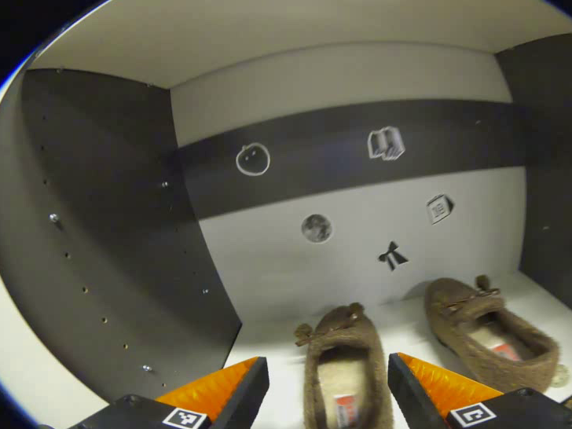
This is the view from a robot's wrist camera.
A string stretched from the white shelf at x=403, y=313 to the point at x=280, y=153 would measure 11.4 inches.
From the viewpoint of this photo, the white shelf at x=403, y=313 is 11.5 inches away.
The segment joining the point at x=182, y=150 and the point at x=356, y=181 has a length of 8.9 inches.
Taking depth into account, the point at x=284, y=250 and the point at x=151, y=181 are 7.5 inches apart.
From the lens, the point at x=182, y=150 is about 12.0 inches away.
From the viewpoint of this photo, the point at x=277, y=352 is 11.2 inches away.
